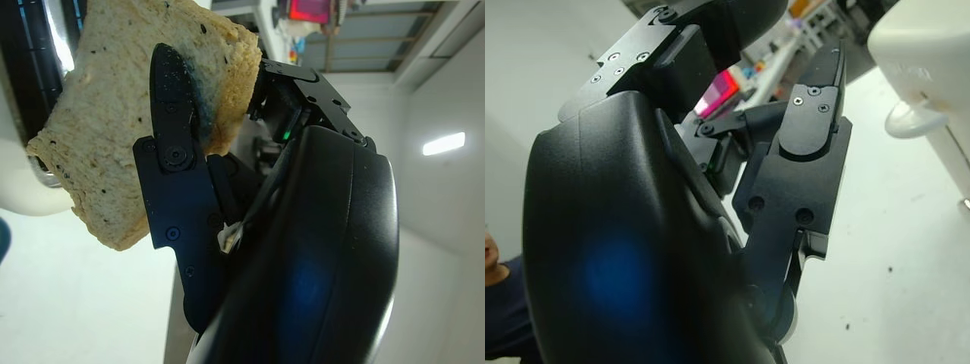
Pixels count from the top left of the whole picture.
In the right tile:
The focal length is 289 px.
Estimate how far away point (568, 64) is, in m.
2.25
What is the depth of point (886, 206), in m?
0.31
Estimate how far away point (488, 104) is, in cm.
177.5
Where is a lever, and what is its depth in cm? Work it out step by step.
Pixel: (920, 120)
Edge pixels: (885, 120), (947, 118)
Size in the image = √((947 - 885)² + (120 - 118)²) = 62 px
Real size ≈ 3.1 cm
Distance = focal length · real size / size in the image = 289 · 3.1 / 62 = 14.4 cm
